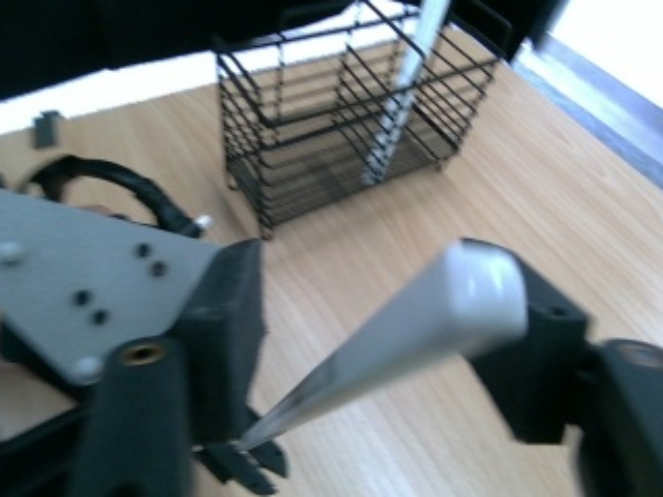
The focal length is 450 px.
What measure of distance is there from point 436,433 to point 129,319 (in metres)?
0.232

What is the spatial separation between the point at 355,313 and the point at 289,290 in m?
0.054

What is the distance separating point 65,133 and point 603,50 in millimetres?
1857

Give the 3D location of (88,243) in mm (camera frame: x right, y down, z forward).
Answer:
(-71, -2, 128)

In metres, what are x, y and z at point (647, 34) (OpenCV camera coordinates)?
(1.056, -0.718, 1.520)

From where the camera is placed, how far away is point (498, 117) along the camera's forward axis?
1.663 feet

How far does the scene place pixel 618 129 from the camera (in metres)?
1.602

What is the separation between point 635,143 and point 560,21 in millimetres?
560

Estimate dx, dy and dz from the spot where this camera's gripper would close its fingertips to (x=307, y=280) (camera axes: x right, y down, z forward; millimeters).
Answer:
(-25, 19, 243)

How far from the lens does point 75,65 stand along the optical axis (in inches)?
42.16

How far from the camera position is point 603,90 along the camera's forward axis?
1698mm

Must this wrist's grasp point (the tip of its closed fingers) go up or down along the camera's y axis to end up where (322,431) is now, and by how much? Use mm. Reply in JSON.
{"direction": "down", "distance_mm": 112}

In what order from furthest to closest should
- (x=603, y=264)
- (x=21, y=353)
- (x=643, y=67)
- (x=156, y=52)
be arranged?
1. (x=643, y=67)
2. (x=156, y=52)
3. (x=603, y=264)
4. (x=21, y=353)

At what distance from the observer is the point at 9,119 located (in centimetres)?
108.9

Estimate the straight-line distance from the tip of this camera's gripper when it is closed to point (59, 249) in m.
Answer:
0.084

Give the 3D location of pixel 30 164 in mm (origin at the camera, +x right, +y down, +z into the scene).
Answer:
(-267, -74, 390)

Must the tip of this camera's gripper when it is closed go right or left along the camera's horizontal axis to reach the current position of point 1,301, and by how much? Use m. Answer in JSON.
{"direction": "left", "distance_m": 0.093}

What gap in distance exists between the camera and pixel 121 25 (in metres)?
1.064

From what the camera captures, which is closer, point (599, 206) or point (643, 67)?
point (599, 206)

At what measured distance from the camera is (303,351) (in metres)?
0.321

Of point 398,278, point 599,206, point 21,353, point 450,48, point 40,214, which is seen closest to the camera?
point 40,214

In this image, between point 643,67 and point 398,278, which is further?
point 643,67

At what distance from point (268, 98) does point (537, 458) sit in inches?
15.85

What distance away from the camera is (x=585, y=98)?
1692 millimetres

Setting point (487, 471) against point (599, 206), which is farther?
point (599, 206)

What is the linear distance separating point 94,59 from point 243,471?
1192 millimetres

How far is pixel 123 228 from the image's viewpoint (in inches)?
5.28
